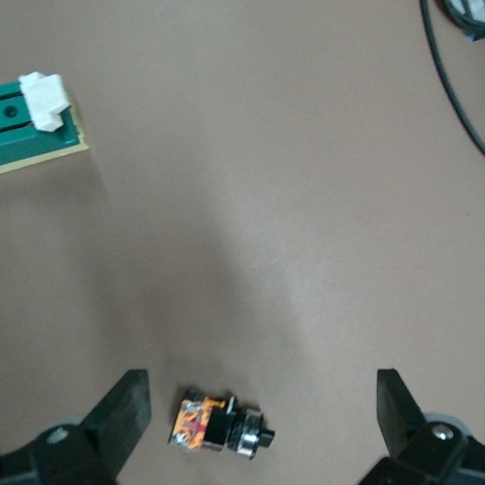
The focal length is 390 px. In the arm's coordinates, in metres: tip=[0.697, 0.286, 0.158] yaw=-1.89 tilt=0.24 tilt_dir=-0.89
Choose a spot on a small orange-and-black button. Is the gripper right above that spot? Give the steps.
Small orange-and-black button: at (217, 427)
Spot straight below the gripper: (249, 331)
Gap right in the image ≈ -0.025 m
Gap up in the image ≈ -0.067 m
Image right, in the arm's axes = (cos(yaw), sin(yaw)) = (cos(-1.89), sin(-1.89)) = (-0.314, -0.949)
Image up, in the arm's axes = (-sin(yaw), cos(yaw)) = (0.949, -0.314)
Move = gap right * image right + gap up * image up = -0.025 * (-0.314, -0.949) + (-0.067) * (0.949, -0.314) = (-0.056, 0.045) m
New position = tip + move = (0.697, 0.286) + (-0.056, 0.045) = (0.641, 0.331) m
Distance to move = sqrt((-0.056)^2 + 0.045^2) = 0.072 m
Lined up (within 0.02 m)? 0.072 >= 0.02, so no
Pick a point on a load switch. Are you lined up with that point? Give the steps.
Load switch: at (14, 125)
Spot straight below the gripper: (249, 331)
Gap right in the image ≈ -0.165 m
Gap up in the image ≈ 0.152 m
Image right, in the arm's axes = (cos(yaw), sin(yaw)) = (cos(-1.89), sin(-1.89)) = (-0.314, -0.949)
Image up, in the arm's axes = (-sin(yaw), cos(yaw)) = (0.949, -0.314)
Move = gap right * image right + gap up * image up = -0.165 * (-0.314, -0.949) + 0.152 * (0.949, -0.314) = (0.196, 0.109) m
New position = tip + move = (0.697, 0.286) + (0.196, 0.109) = (0.893, 0.395) m
Distance to move = sqrt(0.196^2 + 0.109^2) = 0.224 m
Lined up (within 0.02 m)? 0.224 >= 0.02, so no
